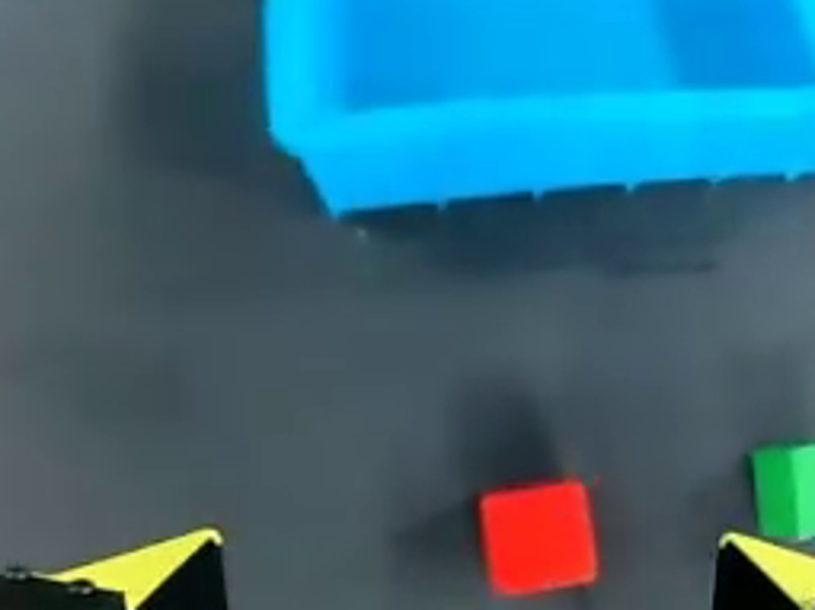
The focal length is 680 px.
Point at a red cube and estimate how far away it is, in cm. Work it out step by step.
Pixel: (538, 538)
Opposite edges: (485, 545), (593, 532)
Apparent span = √((593 − 485)² + (545 − 532)²) = 109 px
True span ≈ 3.2 cm
Distance from the camera = focal length × true span ÷ apparent span = 680 × 3.2 ÷ 109 = 20.0 cm
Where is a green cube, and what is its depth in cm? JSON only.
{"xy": [813, 487], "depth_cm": 19.1}
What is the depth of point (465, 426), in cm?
22.1
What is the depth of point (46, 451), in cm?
20.9
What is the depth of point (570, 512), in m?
0.188
